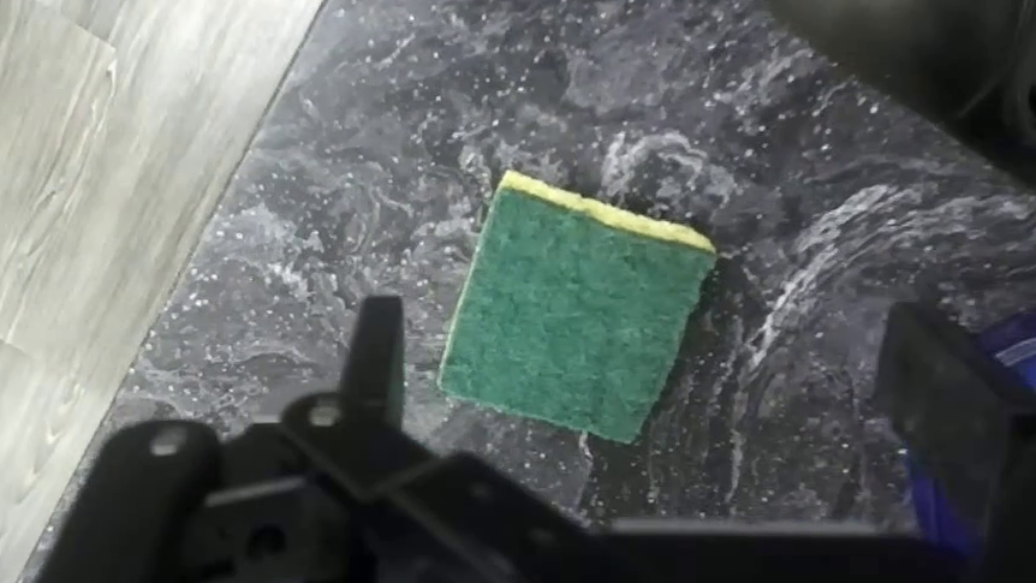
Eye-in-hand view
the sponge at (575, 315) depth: 28.4 cm
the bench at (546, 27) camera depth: 26.4 cm
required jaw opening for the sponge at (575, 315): 7.2 cm
